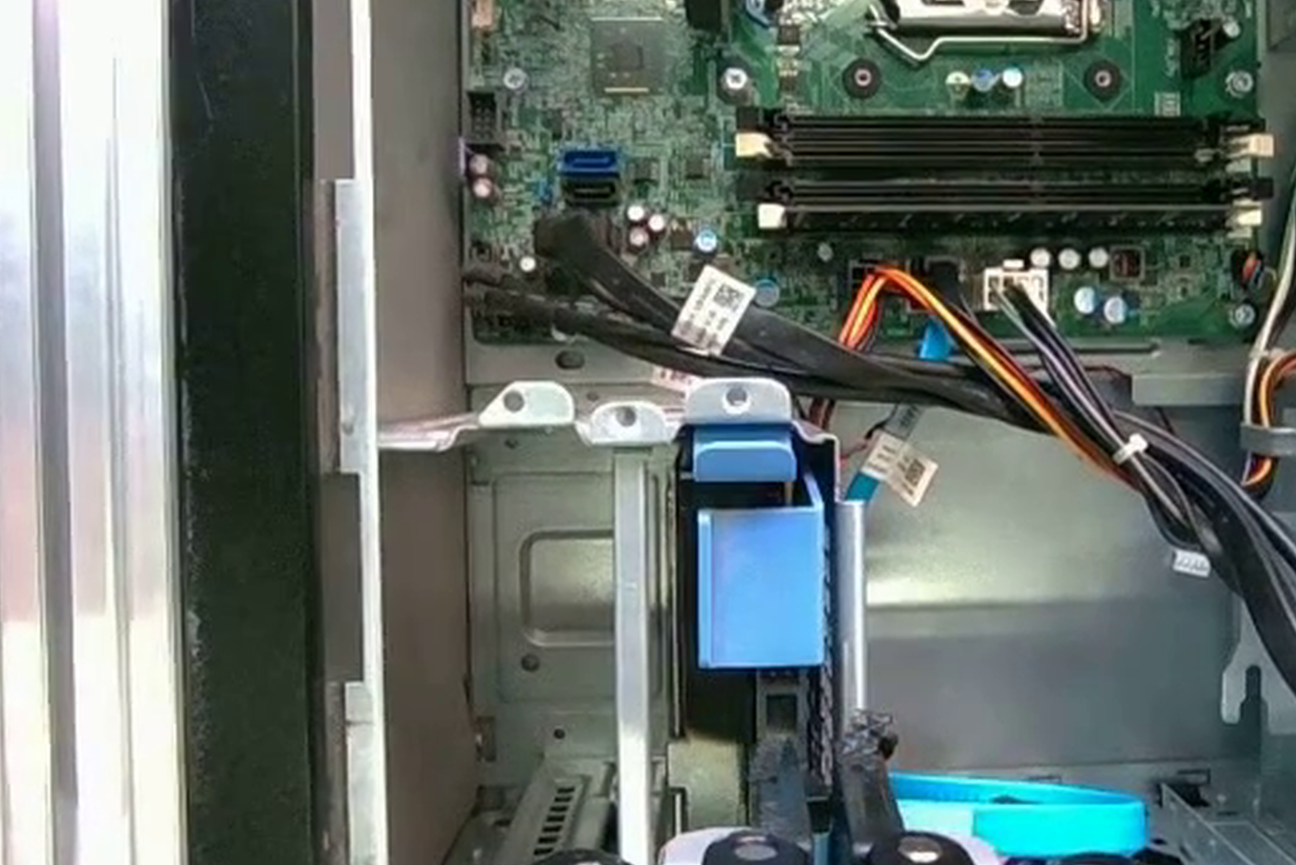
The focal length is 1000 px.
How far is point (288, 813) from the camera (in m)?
0.144
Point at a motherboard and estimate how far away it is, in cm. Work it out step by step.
Pixel: (810, 29)
Edge pixels: (467, 59), (1256, 59)
Apparent span = 1256 - 467 = 789 px
Physical span ~ 24.3 cm
Distance from the camera = focal length * physical span / apparent span = 1000 * 24.3 / 789 = 30.8 cm
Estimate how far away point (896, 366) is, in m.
0.246
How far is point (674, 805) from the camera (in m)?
0.169
